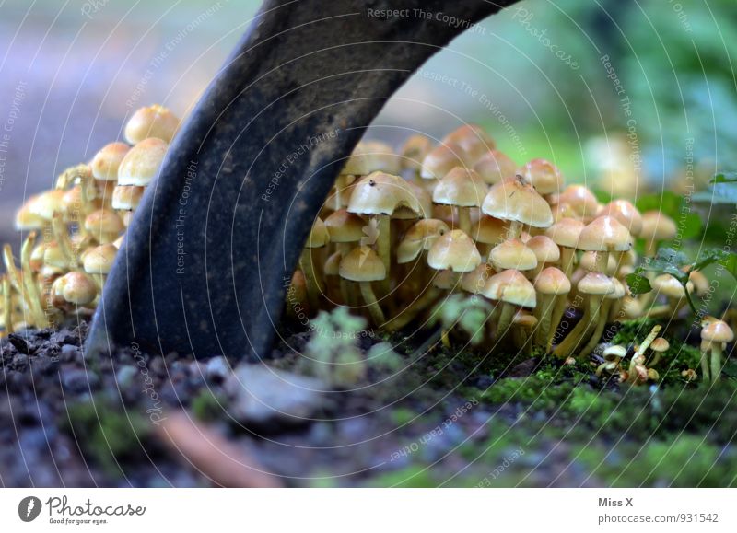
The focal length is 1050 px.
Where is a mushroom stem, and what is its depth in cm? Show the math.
Pixel: (384, 248)
Endpoints: (383, 214), (386, 292)
Apparent size = √((386 − 383)² + (292 − 214)²) = 78 px
Actual size ≈ 3.1 cm
Distance = focal length × actual size / apparent size = 1050 × 3.1 / 78 = 41.7 cm
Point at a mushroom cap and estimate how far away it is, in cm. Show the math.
Pixel: (382, 195)
Endpoints: (351, 194), (415, 196)
Apparent size = √((415 − 351)² + (196 − 194)²) = 64 px
Actual size ≈ 2.5 cm
Distance = focal length × actual size / apparent size = 1050 × 2.5 / 64 = 41.0 cm
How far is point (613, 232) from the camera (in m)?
0.404
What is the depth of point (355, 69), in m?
0.382
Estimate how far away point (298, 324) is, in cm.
41.8
